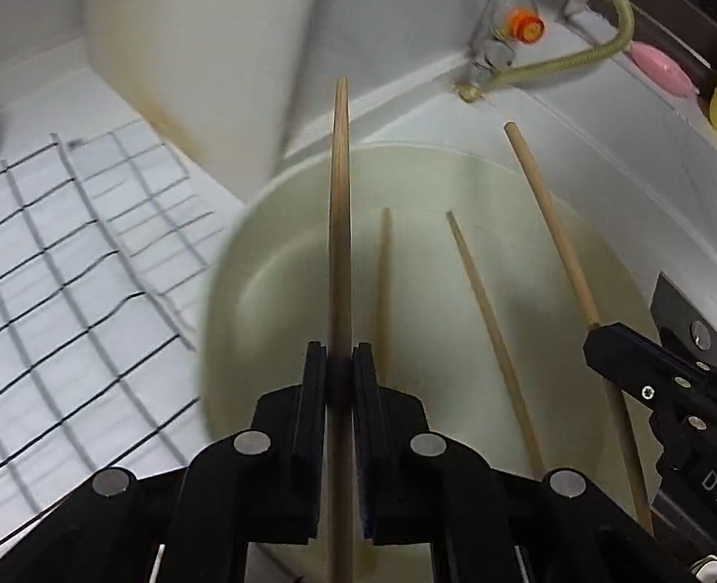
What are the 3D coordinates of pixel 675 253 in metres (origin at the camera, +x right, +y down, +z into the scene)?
(0.380, -0.034, 0.445)

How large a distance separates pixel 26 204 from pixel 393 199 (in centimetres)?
27.6

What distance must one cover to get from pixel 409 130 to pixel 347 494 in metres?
0.388

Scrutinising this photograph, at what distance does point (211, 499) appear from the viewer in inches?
2.53

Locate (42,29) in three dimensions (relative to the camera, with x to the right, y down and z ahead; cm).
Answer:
(-30.1, -24.1, 29.8)

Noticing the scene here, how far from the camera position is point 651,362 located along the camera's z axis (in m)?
0.144

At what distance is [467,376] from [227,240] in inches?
6.55

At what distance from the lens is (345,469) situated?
0.385 feet

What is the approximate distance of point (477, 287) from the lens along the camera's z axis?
313 millimetres

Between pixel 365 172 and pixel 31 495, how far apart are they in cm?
29.4

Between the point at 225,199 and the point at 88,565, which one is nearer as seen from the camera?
the point at 88,565

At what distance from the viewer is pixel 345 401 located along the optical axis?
12.4cm

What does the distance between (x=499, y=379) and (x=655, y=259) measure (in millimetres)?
305

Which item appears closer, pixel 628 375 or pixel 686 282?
pixel 628 375

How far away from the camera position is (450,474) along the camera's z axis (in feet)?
0.238

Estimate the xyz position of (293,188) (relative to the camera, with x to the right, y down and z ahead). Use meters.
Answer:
(-0.038, -0.060, 0.258)

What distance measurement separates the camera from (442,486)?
7.0 centimetres

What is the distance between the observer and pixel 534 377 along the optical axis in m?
0.290

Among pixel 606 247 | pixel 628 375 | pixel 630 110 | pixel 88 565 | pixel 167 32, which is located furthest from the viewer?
pixel 630 110

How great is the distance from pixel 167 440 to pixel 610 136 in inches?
20.20

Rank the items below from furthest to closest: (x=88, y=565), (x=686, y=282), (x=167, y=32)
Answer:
(x=686, y=282), (x=167, y=32), (x=88, y=565)

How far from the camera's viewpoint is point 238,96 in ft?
0.865
